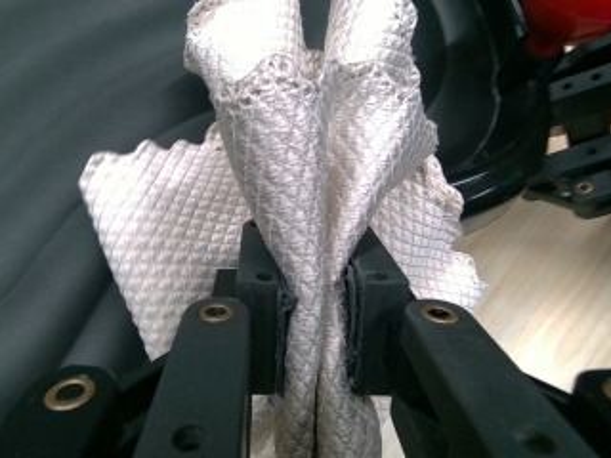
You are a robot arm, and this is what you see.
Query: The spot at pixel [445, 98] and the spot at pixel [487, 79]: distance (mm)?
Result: 16 millimeters
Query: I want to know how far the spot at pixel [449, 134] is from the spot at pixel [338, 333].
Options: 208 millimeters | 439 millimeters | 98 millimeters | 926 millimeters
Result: 98 millimeters
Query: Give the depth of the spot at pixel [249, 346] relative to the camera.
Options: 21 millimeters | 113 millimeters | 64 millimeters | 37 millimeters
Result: 64 millimeters
